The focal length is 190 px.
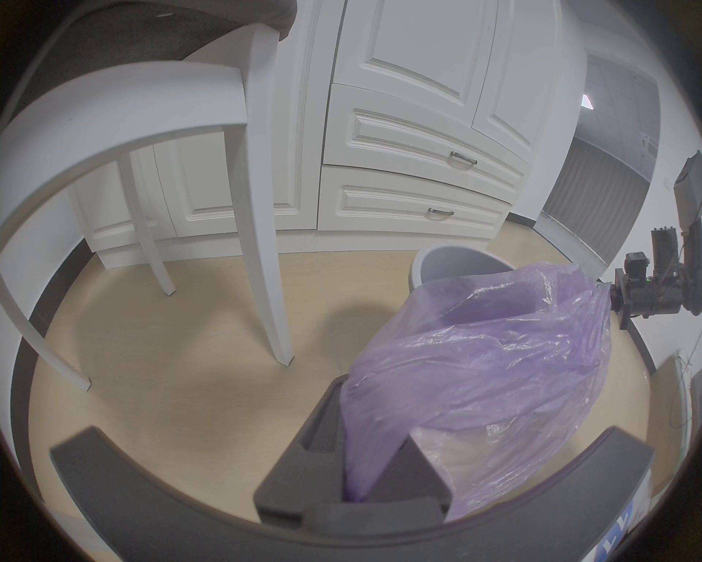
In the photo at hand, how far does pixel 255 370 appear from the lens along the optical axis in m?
0.302

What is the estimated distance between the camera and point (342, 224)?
1.740ft

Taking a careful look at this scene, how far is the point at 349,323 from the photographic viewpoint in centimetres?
41.4

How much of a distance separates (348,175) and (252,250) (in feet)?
1.222

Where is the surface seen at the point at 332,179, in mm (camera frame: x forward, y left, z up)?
(432, 45, 251)

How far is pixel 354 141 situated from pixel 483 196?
0.508 metres

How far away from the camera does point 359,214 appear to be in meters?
0.523

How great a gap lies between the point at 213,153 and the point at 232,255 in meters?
0.290

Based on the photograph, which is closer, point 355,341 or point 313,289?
point 355,341

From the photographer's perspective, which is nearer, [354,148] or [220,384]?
[220,384]

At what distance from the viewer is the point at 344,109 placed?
12.55 inches

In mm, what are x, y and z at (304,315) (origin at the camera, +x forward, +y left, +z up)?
(411, 102, -74)

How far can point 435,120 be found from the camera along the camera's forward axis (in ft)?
1.187

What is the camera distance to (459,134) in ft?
1.289

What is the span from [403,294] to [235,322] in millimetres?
420

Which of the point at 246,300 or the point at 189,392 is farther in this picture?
the point at 246,300

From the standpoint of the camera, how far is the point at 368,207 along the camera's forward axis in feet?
1.686

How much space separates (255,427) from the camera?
23.1cm

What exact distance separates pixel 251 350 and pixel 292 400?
0.411 ft

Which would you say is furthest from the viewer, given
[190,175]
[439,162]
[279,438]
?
[439,162]

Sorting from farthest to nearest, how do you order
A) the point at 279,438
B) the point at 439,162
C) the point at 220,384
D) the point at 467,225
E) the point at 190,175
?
1. the point at 467,225
2. the point at 439,162
3. the point at 190,175
4. the point at 220,384
5. the point at 279,438

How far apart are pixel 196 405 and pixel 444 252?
18.00 inches

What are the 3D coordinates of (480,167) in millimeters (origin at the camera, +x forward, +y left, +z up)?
(474, -415, 363)
